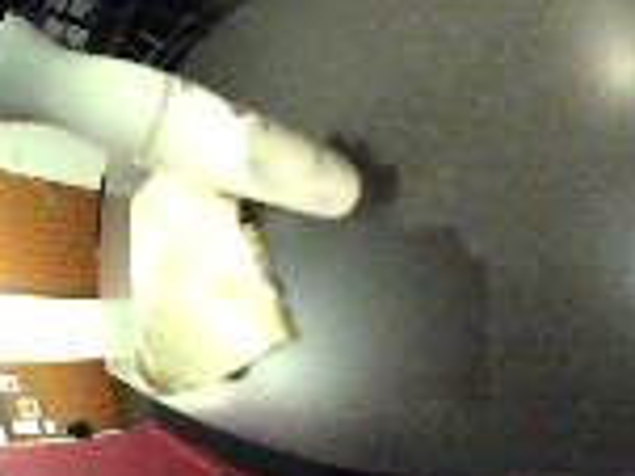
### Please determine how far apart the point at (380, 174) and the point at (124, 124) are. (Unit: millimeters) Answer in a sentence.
The 3D distance between the point at (380, 174) and the point at (124, 124) comes to 190 millimeters.

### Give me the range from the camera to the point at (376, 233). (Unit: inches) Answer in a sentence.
Measured from the camera, the point at (376, 233) is 10.2 inches away.

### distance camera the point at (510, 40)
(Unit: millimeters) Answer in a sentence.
Seen from the camera, the point at (510, 40) lies at a depth of 185 millimeters.

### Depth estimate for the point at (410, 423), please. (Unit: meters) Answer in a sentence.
The range from the camera to the point at (410, 423) is 0.226 meters.

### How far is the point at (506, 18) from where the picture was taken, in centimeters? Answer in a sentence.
The point at (506, 18) sits 18.6 centimeters from the camera.

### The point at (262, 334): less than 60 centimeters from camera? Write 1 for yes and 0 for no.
1

